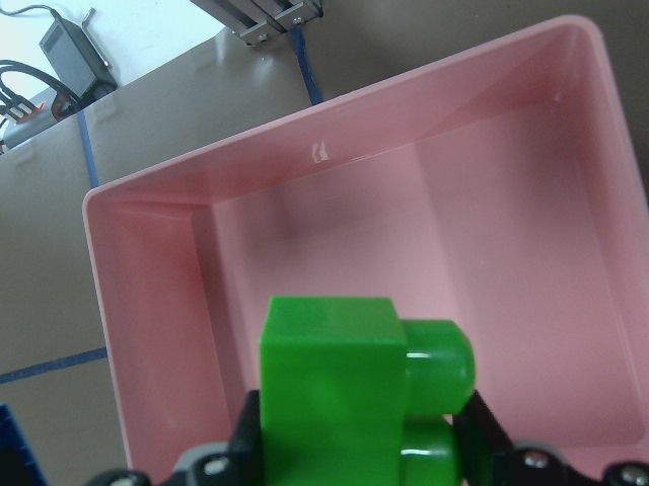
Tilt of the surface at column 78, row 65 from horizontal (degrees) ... 6 degrees
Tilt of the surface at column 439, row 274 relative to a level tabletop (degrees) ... 1 degree
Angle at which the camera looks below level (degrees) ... 66 degrees
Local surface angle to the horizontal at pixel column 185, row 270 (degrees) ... 85 degrees
